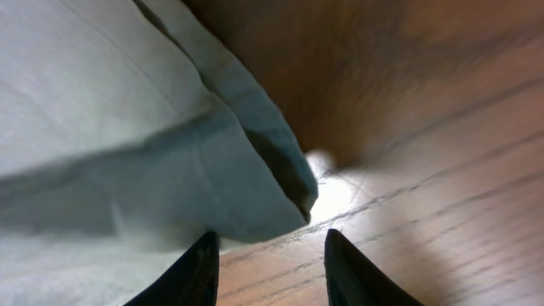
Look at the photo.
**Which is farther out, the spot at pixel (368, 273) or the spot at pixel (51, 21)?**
The spot at pixel (51, 21) is deeper.

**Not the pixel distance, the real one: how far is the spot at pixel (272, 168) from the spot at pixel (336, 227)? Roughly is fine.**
Just about 4 centimeters.

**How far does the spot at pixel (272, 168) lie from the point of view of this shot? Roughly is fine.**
Close to 12 centimeters.

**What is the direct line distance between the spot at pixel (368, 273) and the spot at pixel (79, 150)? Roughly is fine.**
Just about 13 centimeters.

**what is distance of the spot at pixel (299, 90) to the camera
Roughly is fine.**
Maybe 11 centimeters.

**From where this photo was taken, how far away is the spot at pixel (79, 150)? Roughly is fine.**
Close to 13 centimeters.

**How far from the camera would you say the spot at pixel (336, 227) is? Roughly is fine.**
Looks like 13 centimeters.

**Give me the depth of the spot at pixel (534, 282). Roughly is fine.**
Somewhere near 12 centimeters.

